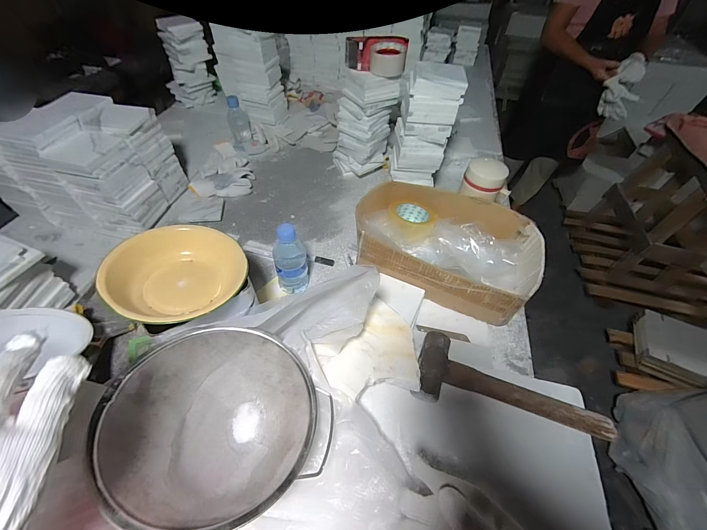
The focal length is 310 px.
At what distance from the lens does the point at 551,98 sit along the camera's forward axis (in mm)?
1392

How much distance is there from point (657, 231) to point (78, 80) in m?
2.621

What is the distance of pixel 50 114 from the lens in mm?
618

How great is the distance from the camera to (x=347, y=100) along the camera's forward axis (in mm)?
787

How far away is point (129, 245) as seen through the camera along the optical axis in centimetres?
44.1

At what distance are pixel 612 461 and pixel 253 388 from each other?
1422 millimetres

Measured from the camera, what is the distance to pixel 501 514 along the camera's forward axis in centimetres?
27.9

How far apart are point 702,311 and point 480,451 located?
5.572 feet

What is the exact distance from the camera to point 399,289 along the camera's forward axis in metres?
0.606

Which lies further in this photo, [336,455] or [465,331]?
[465,331]

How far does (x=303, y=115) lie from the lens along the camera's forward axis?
1.057 m

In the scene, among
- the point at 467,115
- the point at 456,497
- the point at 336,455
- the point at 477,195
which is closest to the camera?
the point at 456,497

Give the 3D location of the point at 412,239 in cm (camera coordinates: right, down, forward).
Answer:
(12.5, -5.4, 65.6)

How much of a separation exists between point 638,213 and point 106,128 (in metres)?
2.400

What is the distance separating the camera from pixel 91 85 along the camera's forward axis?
4.483ft

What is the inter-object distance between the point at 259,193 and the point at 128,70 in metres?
1.251

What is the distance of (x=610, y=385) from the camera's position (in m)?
1.312

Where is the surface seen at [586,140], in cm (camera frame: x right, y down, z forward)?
(111.5, -59.6, 148.1)

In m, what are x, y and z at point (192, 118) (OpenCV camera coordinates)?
(-0.527, -0.480, 1.015)

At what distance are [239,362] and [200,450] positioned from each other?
0.122 metres

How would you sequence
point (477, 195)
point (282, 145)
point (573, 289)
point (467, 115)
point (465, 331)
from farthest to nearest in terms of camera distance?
point (573, 289) → point (467, 115) → point (282, 145) → point (477, 195) → point (465, 331)

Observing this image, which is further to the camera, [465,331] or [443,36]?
[443,36]

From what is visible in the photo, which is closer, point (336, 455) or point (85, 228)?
point (336, 455)
